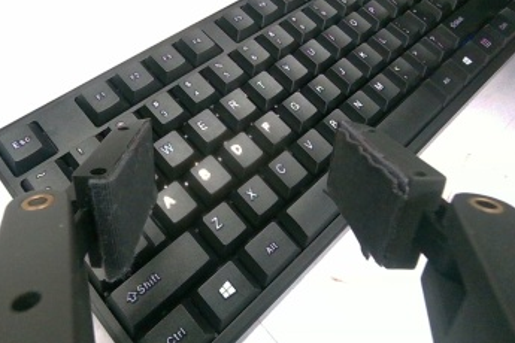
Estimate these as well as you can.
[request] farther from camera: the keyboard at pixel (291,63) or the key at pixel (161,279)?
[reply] The keyboard
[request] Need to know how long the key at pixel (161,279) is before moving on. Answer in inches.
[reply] Roughly 1.5 in
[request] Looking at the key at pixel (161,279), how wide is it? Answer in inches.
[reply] Roughly 0.6 in
